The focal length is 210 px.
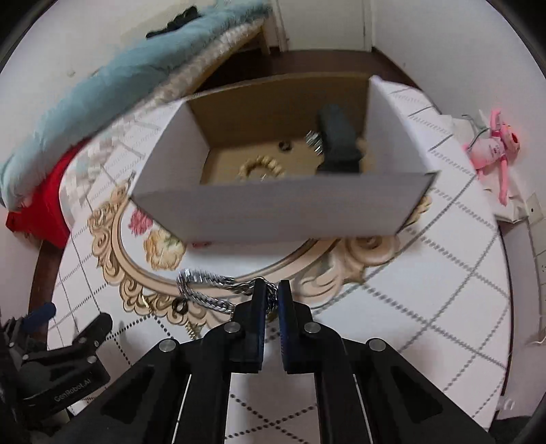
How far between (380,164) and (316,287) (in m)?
0.11

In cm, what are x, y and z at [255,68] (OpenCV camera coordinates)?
(-13.4, -132.2, 131.8)

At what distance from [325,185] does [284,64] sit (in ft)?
5.76

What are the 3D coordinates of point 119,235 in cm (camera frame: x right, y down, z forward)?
(-16.6, 0.4, 18.6)

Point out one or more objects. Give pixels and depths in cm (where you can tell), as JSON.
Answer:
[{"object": "silver chain", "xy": [208, 290]}, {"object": "patterned tablecloth", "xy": [427, 273], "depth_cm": 11.7}, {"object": "white cardboard box", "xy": [273, 208], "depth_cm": 11.1}, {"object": "beaded bracelet", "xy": [263, 163]}]

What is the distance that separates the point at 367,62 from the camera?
1.17 metres

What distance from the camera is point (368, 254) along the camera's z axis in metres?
0.13

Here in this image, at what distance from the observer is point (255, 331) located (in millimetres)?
73

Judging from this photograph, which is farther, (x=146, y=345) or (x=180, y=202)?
(x=146, y=345)

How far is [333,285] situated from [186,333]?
108mm

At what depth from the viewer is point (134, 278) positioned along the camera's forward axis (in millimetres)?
159

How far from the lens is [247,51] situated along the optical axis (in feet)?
4.94

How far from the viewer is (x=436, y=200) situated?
138 mm

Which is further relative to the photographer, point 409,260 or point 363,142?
point 363,142

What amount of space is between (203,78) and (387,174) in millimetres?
763

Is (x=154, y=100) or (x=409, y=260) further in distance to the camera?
(x=154, y=100)

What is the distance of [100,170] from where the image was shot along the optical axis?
11.56 inches

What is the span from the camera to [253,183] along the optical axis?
92 millimetres
